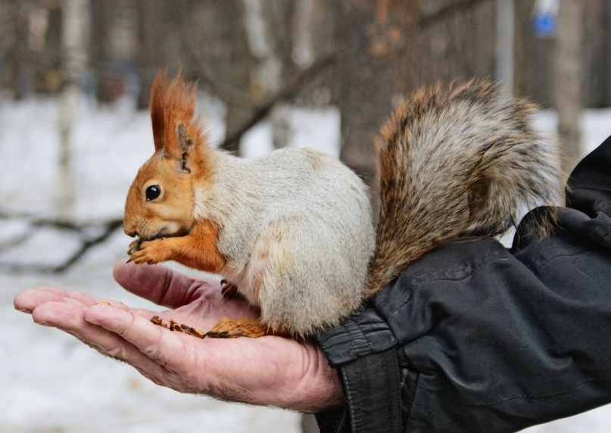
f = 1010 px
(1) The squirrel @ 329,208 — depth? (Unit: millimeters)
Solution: ~547 mm.
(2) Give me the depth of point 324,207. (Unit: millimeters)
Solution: ~547 mm.
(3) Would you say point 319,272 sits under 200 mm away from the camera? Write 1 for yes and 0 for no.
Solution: 0
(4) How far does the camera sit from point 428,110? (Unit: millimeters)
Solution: ~561 mm.
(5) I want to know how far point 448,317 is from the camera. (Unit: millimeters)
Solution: ~510 mm.
